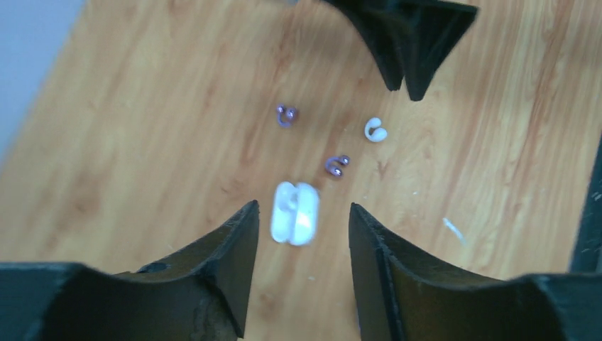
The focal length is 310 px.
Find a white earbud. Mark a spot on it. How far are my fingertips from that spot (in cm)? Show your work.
Where the fingertips would meet: at (303, 209), depth ≈ 14.9 cm
White earbud: at (377, 136), depth ≈ 35.1 cm
Forward = object depth - fingertip depth = 35.1 - 14.9 = 20.2 cm
Right of the fingertips ≈ 8.2 cm
Down from the fingertips ≈ -5.9 cm
Distance = √(forward² + right² + down²) = √(20.2² + 8.2² + (-5.9)²) = 22.6 cm
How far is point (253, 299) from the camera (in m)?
0.343
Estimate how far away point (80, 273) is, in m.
0.034
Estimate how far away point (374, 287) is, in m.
0.092
